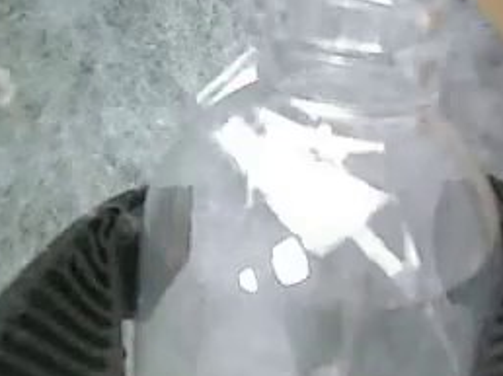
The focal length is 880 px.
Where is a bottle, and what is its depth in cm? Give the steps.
Position in the image: (297, 332)
Edges: (145, 231), (493, 260)
Size in the image = sqrt((493 - 145)**2 + (260 - 231)**2) = 349 px
Physical size ~ 4.6 cm
Depth = focal length * physical size / size in the image = 880 * 4.6 / 349 = 11.6 cm
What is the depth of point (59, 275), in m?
0.10
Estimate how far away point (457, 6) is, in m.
0.20
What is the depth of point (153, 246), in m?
0.12
